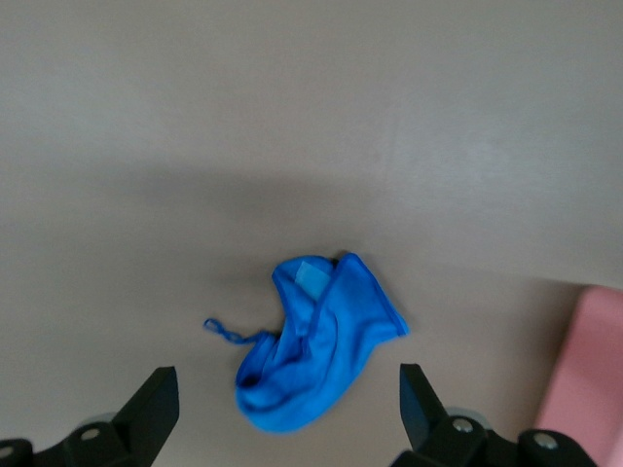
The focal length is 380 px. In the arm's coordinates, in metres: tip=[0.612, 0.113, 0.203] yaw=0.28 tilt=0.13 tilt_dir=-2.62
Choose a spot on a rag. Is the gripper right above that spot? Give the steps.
Rag: at (286, 384)
Spot straight below the gripper: (324, 274)
Error right in the picture: about -0.036 m
Error up in the picture: about -0.105 m
Picture right, in the arm's axes = (cos(yaw), sin(yaw)) = (cos(0.28), sin(0.28)) = (0.961, 0.276)
Picture up, in the arm's axes = (-sin(yaw), cos(yaw)) = (-0.276, 0.961)
Move = error right * picture right + error up * picture up = -0.036 * (0.961, 0.276) + (-0.105) * (-0.276, 0.961) = (-0.006, -0.111) m
Target = tip + move = (0.612, 0.113) + (-0.006, -0.111) = (0.606, 0.002) m
Distance to move = sqrt((-0.006)^2 + (-0.111)^2) = 0.111 m
Lined up (within 0.02 m)? 0.111 >= 0.02, so no
